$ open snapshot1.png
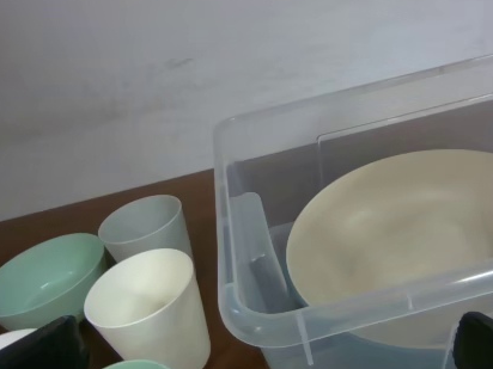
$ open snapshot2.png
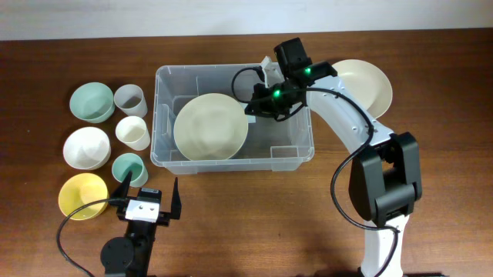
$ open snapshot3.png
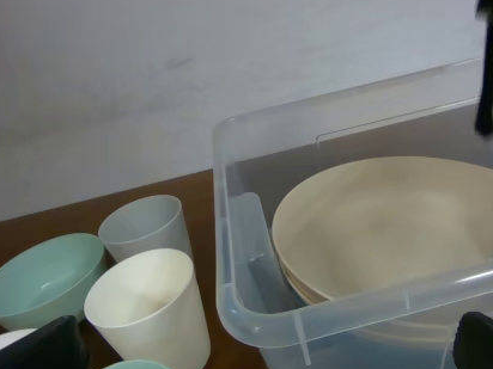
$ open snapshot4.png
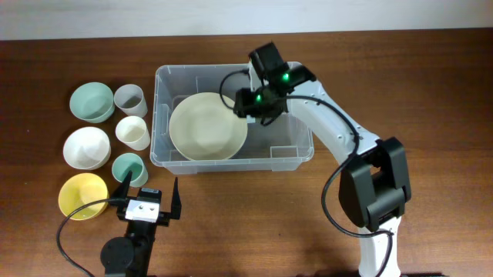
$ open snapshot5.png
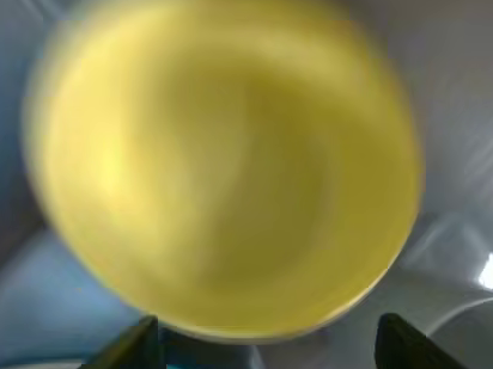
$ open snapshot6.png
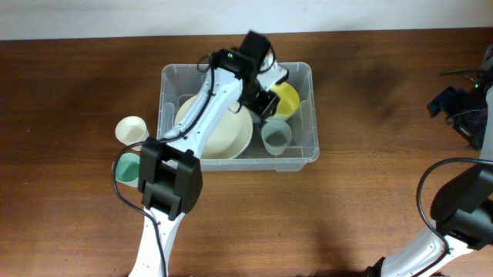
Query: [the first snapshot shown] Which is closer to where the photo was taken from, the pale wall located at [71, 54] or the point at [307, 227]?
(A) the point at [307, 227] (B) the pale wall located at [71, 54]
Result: A
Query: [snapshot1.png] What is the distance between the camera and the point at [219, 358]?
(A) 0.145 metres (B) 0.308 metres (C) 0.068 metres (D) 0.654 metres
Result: B
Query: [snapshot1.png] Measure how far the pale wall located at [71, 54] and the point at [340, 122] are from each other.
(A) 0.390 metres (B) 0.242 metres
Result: A
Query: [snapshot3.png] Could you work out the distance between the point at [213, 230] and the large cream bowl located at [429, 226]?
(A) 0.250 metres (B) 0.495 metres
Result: A
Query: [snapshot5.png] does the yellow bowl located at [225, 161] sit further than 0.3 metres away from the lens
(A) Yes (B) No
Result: B
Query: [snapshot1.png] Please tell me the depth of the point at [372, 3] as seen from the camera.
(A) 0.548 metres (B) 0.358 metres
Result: A
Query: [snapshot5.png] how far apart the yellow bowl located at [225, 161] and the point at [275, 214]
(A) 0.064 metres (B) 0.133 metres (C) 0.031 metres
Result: C
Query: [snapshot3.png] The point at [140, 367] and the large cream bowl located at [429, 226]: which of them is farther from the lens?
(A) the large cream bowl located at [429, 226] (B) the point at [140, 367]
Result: A
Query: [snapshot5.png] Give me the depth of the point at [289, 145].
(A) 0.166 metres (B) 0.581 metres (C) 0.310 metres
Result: A
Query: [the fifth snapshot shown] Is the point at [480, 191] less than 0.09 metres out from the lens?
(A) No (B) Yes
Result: A
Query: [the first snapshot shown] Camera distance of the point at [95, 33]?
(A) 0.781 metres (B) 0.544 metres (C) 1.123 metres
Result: B
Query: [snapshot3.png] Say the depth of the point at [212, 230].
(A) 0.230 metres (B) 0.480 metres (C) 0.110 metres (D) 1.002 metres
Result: B
